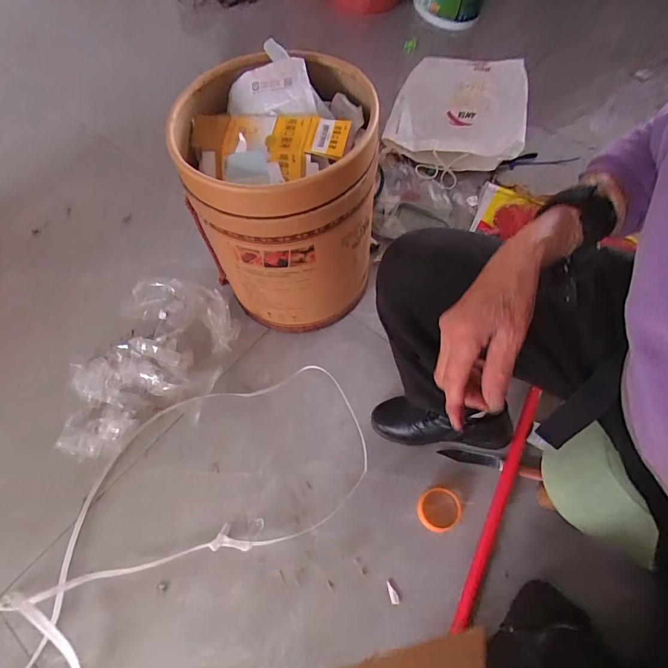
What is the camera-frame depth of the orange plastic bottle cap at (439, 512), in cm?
73.1
